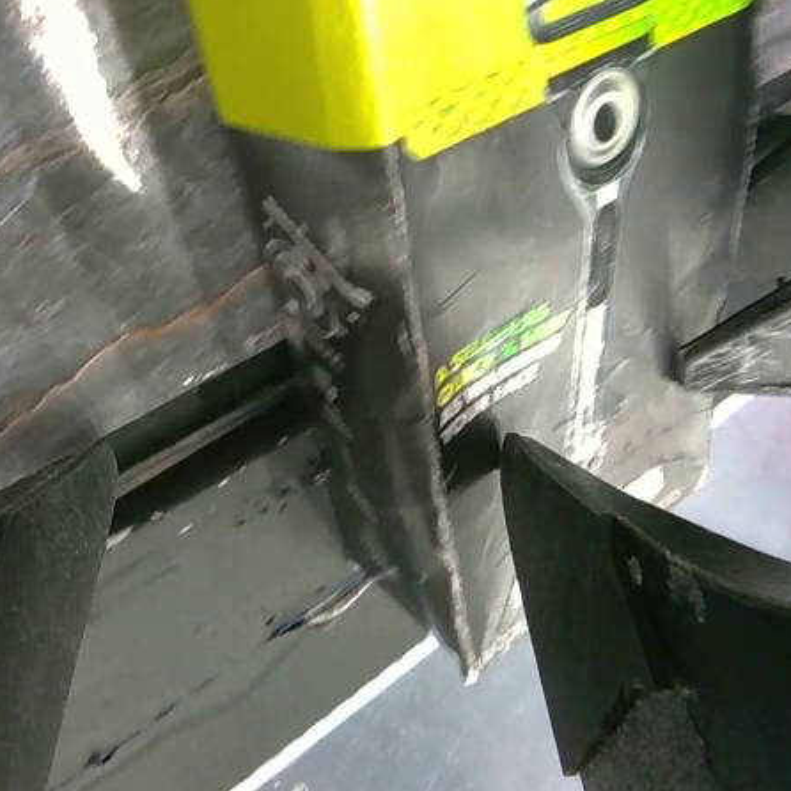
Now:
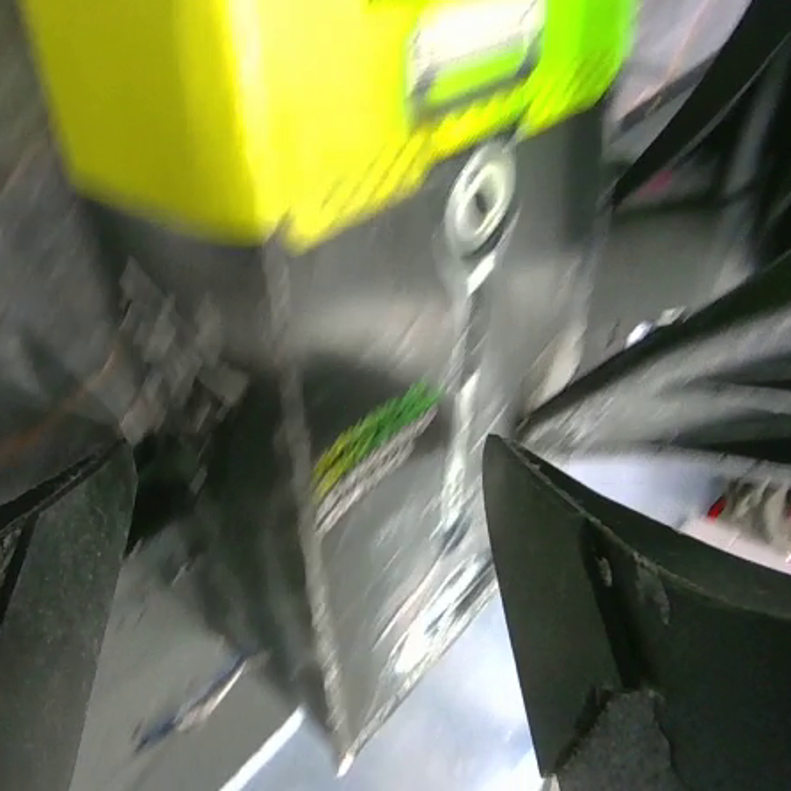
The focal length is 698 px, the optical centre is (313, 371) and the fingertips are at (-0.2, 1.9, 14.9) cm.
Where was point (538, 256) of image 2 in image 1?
[675, 177]
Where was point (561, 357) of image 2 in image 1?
[712, 285]
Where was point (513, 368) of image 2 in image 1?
[655, 291]
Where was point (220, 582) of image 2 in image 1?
[352, 491]
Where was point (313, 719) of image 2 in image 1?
[439, 627]
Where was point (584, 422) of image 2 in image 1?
[745, 359]
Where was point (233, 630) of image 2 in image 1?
[362, 543]
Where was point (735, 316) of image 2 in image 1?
out of view
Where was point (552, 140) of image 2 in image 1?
[686, 56]
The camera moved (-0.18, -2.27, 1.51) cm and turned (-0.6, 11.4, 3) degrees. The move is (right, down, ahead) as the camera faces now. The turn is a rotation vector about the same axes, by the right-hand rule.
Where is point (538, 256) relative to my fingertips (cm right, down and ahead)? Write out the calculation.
Same point in image 1: (675, 177)
Lens distortion: small
Corrected for the turn = (675, 177) rotated by (0.6, -11.4, -3) degrees = (504, 170)
Disparity in y = 170 − 256 = -86 px
Pixels from centre = 170 − 371 = -201 px
Depth = (focal length × move down − pixels from centre × move ahead) ÷ disparity = (698 × (-2.27) − (-201) × 1.51) ÷ (-86) = (-1584.46 − (-303.51)) ÷ (-86) = -1280.95 ÷ (-86) = 14.9 cm
Right of the camera = (x − centre x) × depth ÷ focal length = (538 − 313) × 14.9 ÷ 698 = 4.8 cm
Down from the camera = (y − centre y) × depth ÷ focal length = (256 − 371) × 14.9 ÷ 698 = -2.5 cm
From the fingertips = (right, down, depth) − fingertips = (4.8, -2.5, 14.9) − (-0.2, 1.9, 14.9) = (5.0, -4.4, 0.0) cm
Between the fingers? no
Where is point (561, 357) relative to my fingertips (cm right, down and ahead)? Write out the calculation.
Same point in image 1: (712, 285)
Lens distortion: small
Corrected for the turn = (712, 285) rotated by (0.6, -11.4, -3) degrees = (540, 270)
Disparity in y = 270 − 357 = -87 px
Pixels from centre = 270 − 371 = -101 px
Depth = (focal length × move down − pixels from centre × move ahead) ÷ disparity = (698 × (-2.27) − (-101) × 1.51) ÷ (-87) = (-1584.46 − (-152.51)) ÷ (-87) = -1431.95 ÷ (-87) = 16.5 cm
Right of the camera = (x − centre x) × depth ÷ focal length = (561 − 313) × 16.5 ÷ 698 = 5.9 cm
Down from the camera = (y − centre y) × depth ÷ focal length = (357 − 371) × 16.5 ÷ 698 = -0.3 cm
From the fingertips = (right, down, depth) − fingertips = (5.9, -0.3, 16.5) − (-0.2, 1.9, 14.9) = (6.1, -2.2, 1.6) cm
Between the fingers? no
